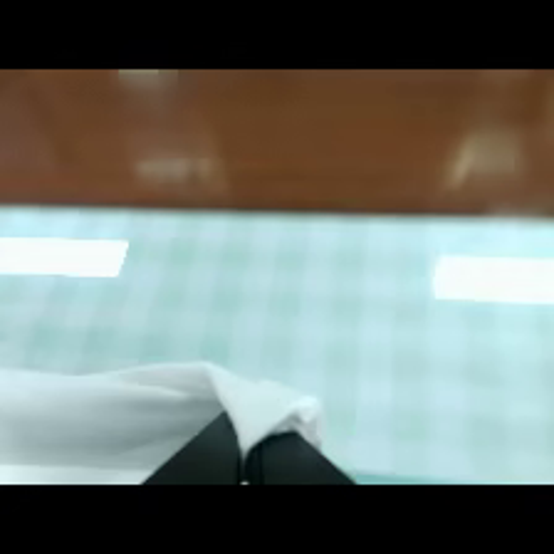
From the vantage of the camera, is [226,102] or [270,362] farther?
[226,102]

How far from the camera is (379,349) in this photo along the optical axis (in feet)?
2.225

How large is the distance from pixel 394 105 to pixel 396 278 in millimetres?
333

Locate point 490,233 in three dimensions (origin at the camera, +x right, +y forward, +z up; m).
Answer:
(0.329, 0.746, 0.097)

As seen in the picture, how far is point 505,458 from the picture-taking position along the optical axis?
586 mm

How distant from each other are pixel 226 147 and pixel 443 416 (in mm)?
524

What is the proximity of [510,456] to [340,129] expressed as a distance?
1.766 ft

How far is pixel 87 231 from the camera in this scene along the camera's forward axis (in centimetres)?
84.9

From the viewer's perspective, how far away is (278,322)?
0.720 m

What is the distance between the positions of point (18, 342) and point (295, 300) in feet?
1.220

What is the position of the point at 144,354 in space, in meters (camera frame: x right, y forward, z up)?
(-0.122, 0.721, -0.060)

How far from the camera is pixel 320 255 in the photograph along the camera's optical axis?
76.7cm

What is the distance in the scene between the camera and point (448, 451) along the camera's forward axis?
1.965 feet

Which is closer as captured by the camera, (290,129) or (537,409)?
(537,409)

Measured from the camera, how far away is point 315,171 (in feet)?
2.774

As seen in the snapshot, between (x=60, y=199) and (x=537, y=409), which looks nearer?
(x=537, y=409)

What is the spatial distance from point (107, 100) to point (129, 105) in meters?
0.044

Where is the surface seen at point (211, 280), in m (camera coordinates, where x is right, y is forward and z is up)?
(-0.040, 0.770, 0.037)

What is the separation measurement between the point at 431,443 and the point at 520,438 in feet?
0.298

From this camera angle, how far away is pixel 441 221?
0.768 metres

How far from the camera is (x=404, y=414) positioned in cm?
62.9
